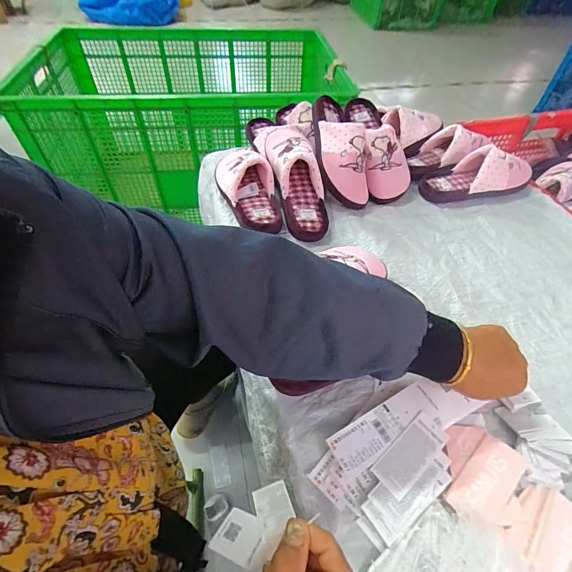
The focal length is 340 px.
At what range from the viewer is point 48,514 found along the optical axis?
18.7 cm

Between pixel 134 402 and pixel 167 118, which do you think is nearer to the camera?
pixel 134 402

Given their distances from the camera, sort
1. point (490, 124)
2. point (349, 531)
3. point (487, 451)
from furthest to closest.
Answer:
point (490, 124) → point (487, 451) → point (349, 531)

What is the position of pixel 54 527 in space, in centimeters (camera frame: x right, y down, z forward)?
(-13.2, 13.7, 19.2)

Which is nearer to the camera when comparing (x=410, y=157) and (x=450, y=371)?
(x=450, y=371)

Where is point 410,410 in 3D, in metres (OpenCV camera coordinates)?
(0.145, 0.145, 0.394)

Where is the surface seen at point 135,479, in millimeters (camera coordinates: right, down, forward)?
(-114, 147, 258)

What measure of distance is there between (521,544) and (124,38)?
1.619 metres

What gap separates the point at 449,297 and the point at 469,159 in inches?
13.62

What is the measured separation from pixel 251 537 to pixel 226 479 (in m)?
0.531

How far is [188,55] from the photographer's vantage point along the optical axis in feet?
4.256

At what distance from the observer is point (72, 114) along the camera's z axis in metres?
0.896

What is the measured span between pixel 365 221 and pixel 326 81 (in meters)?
0.836

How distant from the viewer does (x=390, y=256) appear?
0.572 m

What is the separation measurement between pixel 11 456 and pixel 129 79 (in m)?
1.524

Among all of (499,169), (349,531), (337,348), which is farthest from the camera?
(499,169)

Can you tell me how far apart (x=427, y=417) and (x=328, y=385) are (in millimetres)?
118

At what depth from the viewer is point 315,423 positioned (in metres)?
0.391

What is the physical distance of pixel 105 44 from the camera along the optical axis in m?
1.180

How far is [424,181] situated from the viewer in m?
0.693

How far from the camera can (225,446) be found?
0.864 metres

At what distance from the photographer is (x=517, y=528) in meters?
0.327

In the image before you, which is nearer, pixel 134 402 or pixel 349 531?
pixel 134 402
